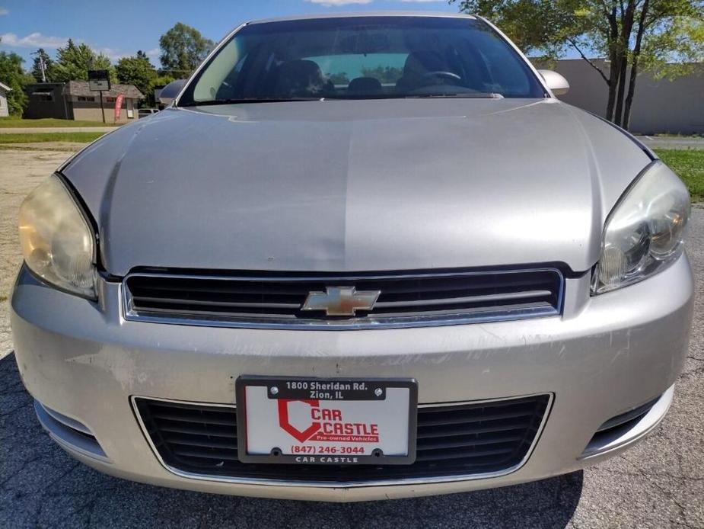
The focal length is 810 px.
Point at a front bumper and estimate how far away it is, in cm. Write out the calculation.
Pixel: (440, 361)
Endpoints: (24, 379), (682, 361)
Span in pixels = √((682 - 24)² + (379 - 361)²) = 658 px
Physical span ≈ 141.9 cm
Distance from the camera = focal length · physical span / span in pixels = 810 · 141.9 / 658 = 174.7 cm
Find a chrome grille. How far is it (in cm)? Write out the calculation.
Pixel: (385, 312)
Endpoints: (126, 299), (559, 296)
Span in pixels = √((559 - 126)² + (299 - 296)²) = 433 px
Physical span ≈ 93.8 cm
Distance from the camera = focal length · physical span / span in pixels = 810 · 93.8 / 433 = 175.5 cm
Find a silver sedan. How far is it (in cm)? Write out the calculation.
Pixel: (354, 274)
Endpoints: (11, 302), (683, 251)
Span in pixels = √((683 - 11)² + (302 - 251)²) = 674 px
Physical span ≈ 149.2 cm
Distance from the camera = focal length · physical span / span in pixels = 810 · 149.2 / 674 = 179.3 cm
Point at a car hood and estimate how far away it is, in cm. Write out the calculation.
Pixel: (354, 186)
Endpoints: (80, 190), (646, 163)
Span in pixels = √((646 - 80)² + (190 - 163)²) = 567 px
Physical span ≈ 132.3 cm
Distance from the camera = focal length · physical span / span in pixels = 810 · 132.3 / 567 = 189.0 cm
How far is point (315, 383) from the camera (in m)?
1.697
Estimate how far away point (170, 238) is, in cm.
180.3
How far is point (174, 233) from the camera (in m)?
1.806
